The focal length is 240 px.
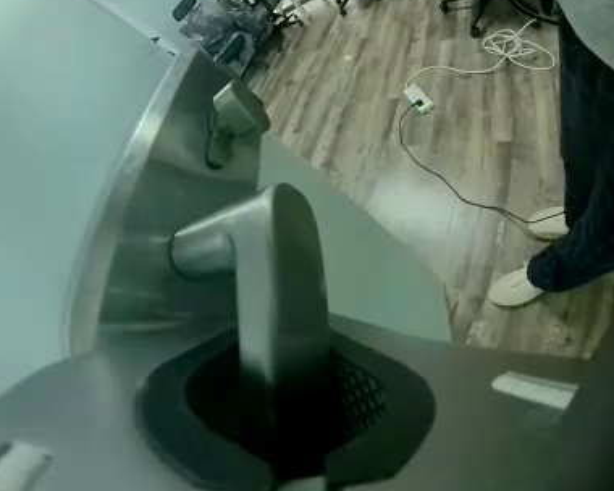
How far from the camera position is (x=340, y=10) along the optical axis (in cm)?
147.8

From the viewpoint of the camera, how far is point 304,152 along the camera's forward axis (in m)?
1.415

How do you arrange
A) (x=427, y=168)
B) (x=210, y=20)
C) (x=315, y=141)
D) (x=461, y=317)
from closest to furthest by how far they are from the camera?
1. (x=461, y=317)
2. (x=427, y=168)
3. (x=315, y=141)
4. (x=210, y=20)

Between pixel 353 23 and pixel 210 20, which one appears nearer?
pixel 353 23

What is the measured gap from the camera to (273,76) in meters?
1.905

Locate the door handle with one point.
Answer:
(280, 285)

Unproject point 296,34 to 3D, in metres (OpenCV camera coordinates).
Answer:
(-0.057, -2.147, 1.894)

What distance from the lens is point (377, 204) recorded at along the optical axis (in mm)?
1068

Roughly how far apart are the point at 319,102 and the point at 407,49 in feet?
2.181

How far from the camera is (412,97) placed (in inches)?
39.50

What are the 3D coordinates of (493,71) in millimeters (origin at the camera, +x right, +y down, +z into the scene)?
(898, -733, 798)

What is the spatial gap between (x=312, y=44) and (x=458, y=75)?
141.6cm

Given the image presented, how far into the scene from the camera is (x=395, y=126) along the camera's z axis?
1.075 m

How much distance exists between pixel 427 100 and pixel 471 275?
78.9cm

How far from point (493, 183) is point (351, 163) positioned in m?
0.656

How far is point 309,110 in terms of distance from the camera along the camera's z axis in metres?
1.483

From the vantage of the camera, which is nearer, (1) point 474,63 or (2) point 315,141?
(1) point 474,63

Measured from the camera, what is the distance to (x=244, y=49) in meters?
1.913
